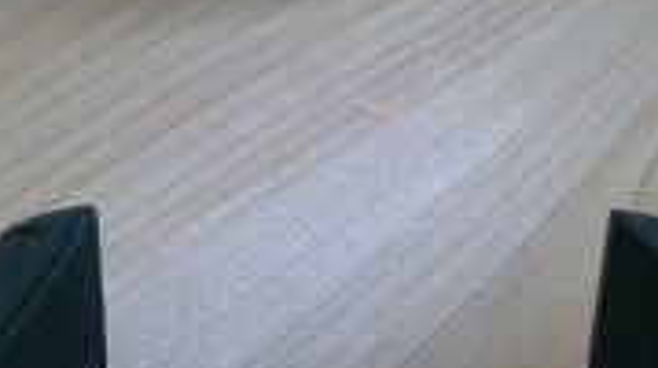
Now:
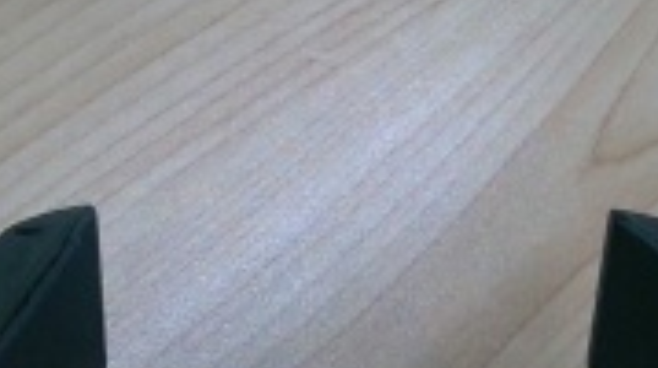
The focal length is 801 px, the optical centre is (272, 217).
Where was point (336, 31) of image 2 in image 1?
[384, 83]
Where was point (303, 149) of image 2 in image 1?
[352, 196]
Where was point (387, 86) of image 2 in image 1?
[434, 138]
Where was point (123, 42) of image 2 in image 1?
[180, 87]
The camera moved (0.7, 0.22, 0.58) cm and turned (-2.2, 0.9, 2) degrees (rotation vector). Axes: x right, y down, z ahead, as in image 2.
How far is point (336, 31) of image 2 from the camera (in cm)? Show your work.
Match in image 1: (384, 83)
Lens distortion: small
With the camera's turn undone = (384, 83) rotated by (2.2, -0.9, -2) degrees = (367, 48)
Disparity in x = 367 - 336 = 31 px
Pixels from centre = 367 - 272 = 95 px
Depth = (focal length * move right - pixels from centre * move ahead) / disparity = (801 * 0.7 - 95 * 0.58) / 31 = (560.7 - 55.1) / 31 = 505.6 / 31 = 16.3 cm
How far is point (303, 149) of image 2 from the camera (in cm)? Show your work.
Match in image 1: (352, 196)
Lens distortion: small
With the camera's turn undone = (352, 196) rotated by (2.2, -0.9, -2) degrees = (338, 163)
Disparity in x = 338 - 303 = 35 px
Pixels from centre = 338 - 272 = 66 px
Depth = (focal length * move right - pixels from centre * move ahead) / disparity = (801 * 0.7 - 66 * 0.58) / 35 = (560.7 - 38.28) / 35 = 522.42 / 35 = 14.9 cm
